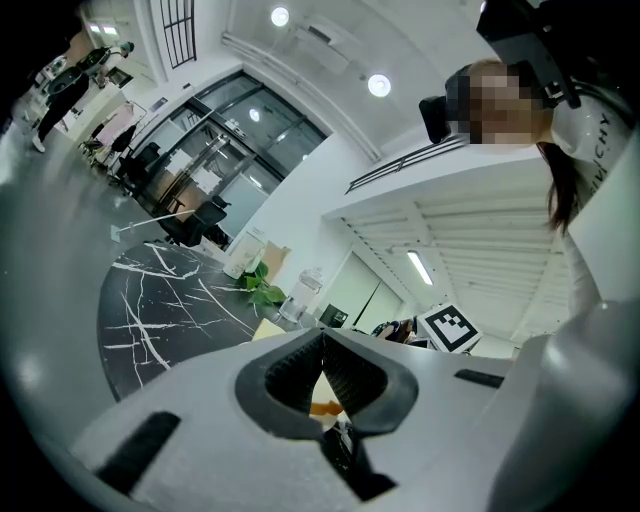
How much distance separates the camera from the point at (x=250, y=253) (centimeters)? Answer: Close to 50.4 centimeters.
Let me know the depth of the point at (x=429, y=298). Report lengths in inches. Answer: Looks like 178.1 inches.
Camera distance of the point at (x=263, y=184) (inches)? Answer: 127.9 inches or so.
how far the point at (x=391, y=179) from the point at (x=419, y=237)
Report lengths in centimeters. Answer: About 104.0 centimeters apart.
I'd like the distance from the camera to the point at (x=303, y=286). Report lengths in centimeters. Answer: Roughly 47.9 centimeters from the viewpoint.
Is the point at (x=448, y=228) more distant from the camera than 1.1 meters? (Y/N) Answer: Y
